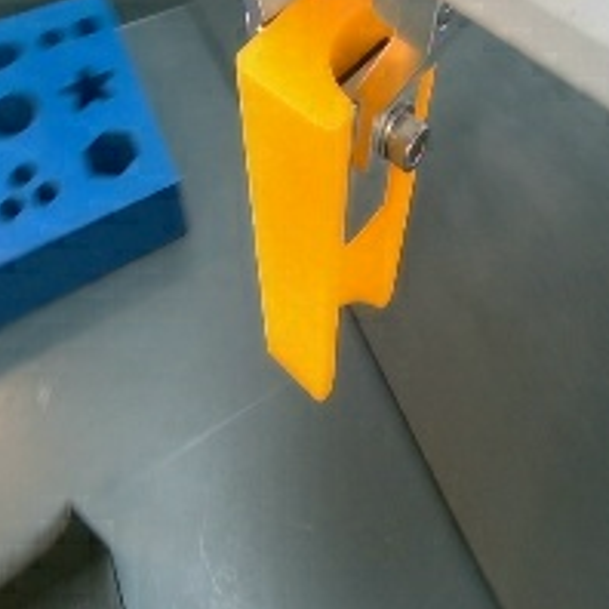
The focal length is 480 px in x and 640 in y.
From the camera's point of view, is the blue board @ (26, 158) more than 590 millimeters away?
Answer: No.
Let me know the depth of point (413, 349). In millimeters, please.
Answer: Roughly 349 millimeters from the viewpoint.
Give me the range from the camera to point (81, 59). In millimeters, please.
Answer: 431 millimeters, roughly.
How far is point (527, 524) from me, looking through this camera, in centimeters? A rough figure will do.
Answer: Looks like 29 centimeters.
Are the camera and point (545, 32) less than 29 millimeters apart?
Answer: No.
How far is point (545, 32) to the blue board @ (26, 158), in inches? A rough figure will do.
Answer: Best guess: 16 inches.
